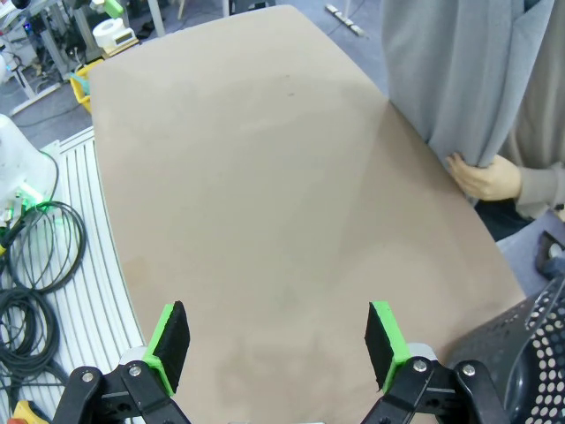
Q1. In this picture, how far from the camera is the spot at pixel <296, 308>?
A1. 442 mm

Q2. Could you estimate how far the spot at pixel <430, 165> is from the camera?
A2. 551 mm

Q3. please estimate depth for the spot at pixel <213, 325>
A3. 428 mm

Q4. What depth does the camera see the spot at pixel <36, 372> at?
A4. 475 mm

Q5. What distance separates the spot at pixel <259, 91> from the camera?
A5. 613 mm

